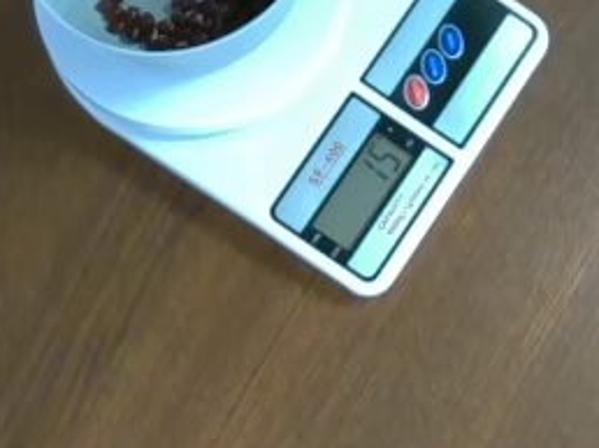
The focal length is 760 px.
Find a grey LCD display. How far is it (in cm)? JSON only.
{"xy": [381, 161], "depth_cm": 33.6}
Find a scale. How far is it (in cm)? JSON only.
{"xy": [330, 133], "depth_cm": 33.6}
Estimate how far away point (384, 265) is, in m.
0.332
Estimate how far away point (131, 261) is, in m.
0.354
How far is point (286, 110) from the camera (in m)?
0.336
